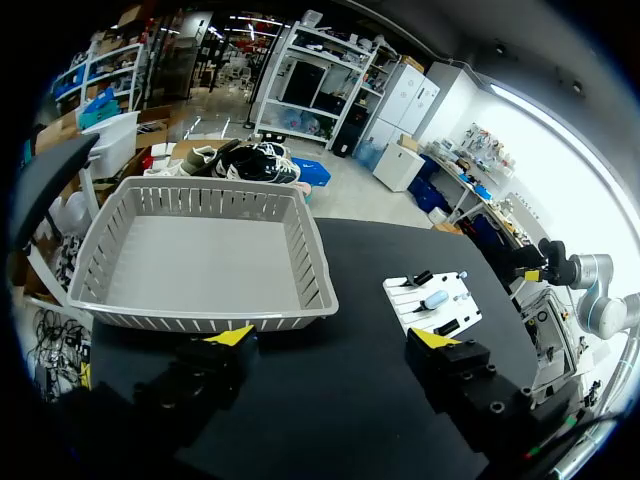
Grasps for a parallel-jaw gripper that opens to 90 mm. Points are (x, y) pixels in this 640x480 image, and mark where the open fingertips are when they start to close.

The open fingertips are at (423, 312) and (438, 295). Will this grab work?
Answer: Yes

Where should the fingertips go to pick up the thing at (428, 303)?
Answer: [[425, 294], [436, 313]]

